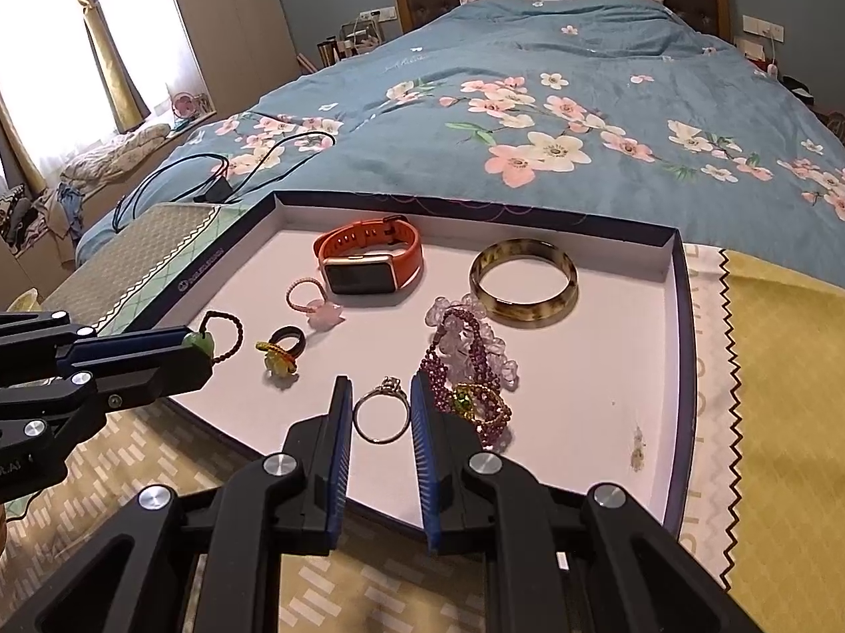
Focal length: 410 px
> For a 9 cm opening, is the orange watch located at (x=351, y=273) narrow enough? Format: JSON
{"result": true}
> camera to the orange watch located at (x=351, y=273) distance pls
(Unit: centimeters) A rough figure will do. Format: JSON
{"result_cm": 24}
